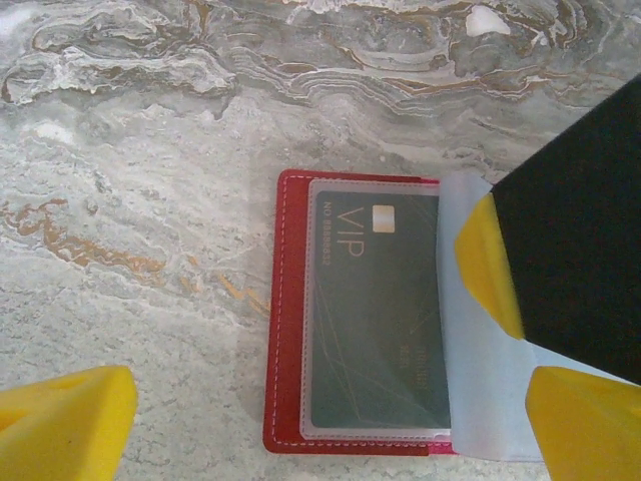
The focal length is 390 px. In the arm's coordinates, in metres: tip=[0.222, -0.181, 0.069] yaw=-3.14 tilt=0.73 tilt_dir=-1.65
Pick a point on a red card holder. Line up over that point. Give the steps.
Red card holder: pixel (283, 438)
Where the gripper would land: (320, 376)
Offset right in the picture ≈ -0.013 m
Offset up in the picture ≈ -0.021 m
Picture right, in the arm's axes = (cos(yaw), sin(yaw)) = (cos(-3.14), sin(-3.14)) = (-1.000, -0.002)
Picture up, in the arm's axes = (-sin(yaw), cos(yaw)) = (0.002, -1.000)
Move = offset right · picture right + offset up · picture up = -0.013 · (-1.000, -0.002) + (-0.021) · (0.002, -1.000) = (0.013, 0.021) m
Goal = tip + move = (0.222, -0.181) + (0.013, 0.021) = (0.235, -0.160) m
Length of the move = √(0.013² + 0.021²) = 0.025 m
Lined up already (within 0.02 m)? 0.025 ≥ 0.02, so no
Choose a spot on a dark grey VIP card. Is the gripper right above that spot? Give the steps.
Dark grey VIP card: pixel (377, 371)
Where the gripper would land: (320, 376)
Offset right in the picture ≈ 0.021 m
Offset up in the picture ≈ 0.002 m
Picture right, in the arm's axes = (cos(yaw), sin(yaw)) = (cos(-3.14), sin(-3.14)) = (-1.000, -0.002)
Picture up, in the arm's axes = (-sin(yaw), cos(yaw)) = (0.002, -1.000)
Move = offset right · picture right + offset up · picture up = 0.021 · (-1.000, -0.002) + 0.002 · (0.002, -1.000) = (-0.021, -0.002) m
Goal = tip + move = (0.222, -0.181) + (-0.021, -0.002) = (0.201, -0.183) m
Length of the move = √((-0.021)² + (-0.002)²) = 0.021 m
Lined up (within 0.02 m)? 0.021 ≥ 0.02, so no
